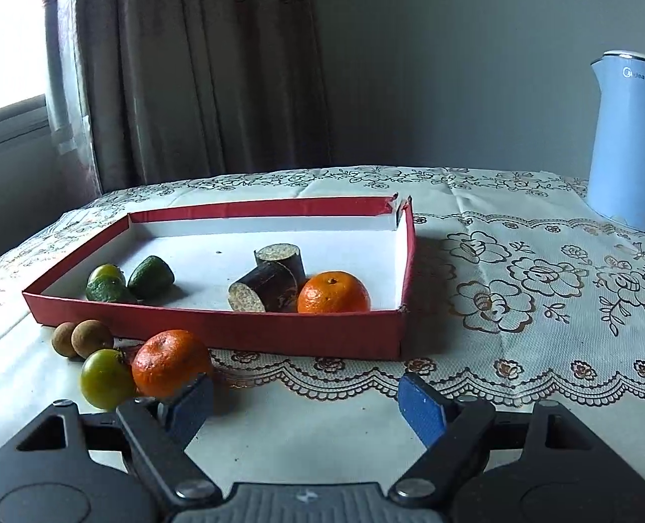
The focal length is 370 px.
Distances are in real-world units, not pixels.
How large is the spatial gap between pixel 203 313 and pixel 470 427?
0.537 feet

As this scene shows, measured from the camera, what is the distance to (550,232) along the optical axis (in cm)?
34.9

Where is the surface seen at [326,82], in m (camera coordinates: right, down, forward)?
(0.019, -0.642, 1.231)

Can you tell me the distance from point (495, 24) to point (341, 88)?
576 mm

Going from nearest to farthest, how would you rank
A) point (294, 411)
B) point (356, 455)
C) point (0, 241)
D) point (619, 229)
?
1. point (356, 455)
2. point (294, 411)
3. point (619, 229)
4. point (0, 241)

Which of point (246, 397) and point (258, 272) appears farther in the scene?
point (258, 272)

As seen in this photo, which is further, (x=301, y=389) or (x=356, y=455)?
(x=301, y=389)

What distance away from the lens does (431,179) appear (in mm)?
527

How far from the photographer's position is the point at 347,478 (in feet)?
0.459

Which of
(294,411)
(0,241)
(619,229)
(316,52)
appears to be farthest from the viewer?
(316,52)

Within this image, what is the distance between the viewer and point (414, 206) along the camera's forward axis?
0.434m

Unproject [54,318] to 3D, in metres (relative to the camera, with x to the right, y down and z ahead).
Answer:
(-0.217, 0.042, 0.246)

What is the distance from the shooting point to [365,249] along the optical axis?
330mm

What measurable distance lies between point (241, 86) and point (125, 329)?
0.908 meters

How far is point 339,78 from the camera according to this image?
119.6 cm

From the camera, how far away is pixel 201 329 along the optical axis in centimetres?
21.4

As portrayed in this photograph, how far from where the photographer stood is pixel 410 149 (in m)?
1.163

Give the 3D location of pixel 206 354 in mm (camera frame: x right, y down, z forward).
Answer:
(-62, 49, 189)

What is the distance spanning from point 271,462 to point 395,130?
46.12 inches

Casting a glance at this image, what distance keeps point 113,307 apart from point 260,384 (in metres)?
0.112

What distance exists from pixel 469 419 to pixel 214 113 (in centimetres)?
99.9

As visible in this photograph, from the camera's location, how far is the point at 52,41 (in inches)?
23.86

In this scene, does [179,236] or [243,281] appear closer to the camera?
[243,281]
